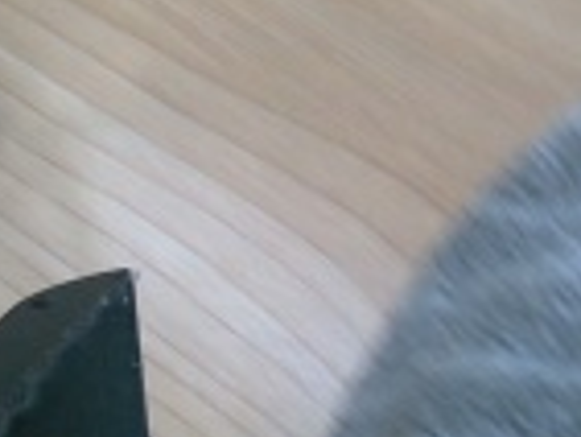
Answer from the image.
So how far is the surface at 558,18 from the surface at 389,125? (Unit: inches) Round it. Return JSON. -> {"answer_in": 2}
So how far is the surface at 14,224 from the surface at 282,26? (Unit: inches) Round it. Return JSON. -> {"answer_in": 3}
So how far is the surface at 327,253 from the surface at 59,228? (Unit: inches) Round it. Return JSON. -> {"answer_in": 2}
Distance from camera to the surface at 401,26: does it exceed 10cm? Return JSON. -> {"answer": true}
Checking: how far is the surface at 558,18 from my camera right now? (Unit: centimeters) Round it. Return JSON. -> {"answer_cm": 23}
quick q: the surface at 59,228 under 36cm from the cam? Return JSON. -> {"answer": true}
